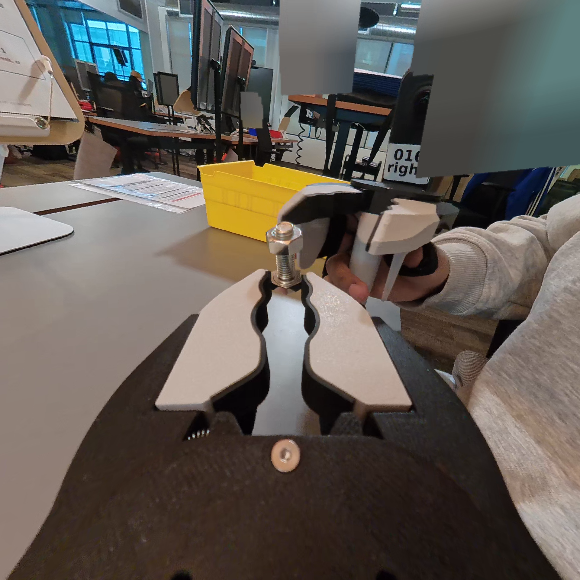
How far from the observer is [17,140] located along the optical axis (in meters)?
0.28

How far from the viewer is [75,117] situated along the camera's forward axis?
32.6 cm

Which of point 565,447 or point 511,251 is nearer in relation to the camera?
point 565,447

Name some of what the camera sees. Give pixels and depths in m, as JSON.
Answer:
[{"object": "bolt", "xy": [284, 256], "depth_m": 0.122}, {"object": "yellow bin", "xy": [251, 201], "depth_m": 0.401}]

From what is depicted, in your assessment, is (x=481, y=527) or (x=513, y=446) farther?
(x=513, y=446)

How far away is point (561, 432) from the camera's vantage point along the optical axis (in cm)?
16.5

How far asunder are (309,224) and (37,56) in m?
0.42

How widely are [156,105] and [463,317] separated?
16.592 feet

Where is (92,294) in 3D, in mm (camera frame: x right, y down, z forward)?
(-212, 5, 262)

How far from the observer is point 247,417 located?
0.18 m

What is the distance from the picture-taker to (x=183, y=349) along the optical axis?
3.13 inches

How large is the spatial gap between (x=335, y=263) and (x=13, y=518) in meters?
0.23

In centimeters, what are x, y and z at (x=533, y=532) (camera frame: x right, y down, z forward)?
(13.4, 13.3, 13.4)

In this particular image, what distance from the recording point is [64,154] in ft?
12.04

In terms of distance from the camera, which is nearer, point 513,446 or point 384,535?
point 384,535

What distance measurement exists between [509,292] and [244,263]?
0.33 metres

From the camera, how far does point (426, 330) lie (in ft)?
5.00

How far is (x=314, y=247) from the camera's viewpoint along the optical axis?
0.18 metres
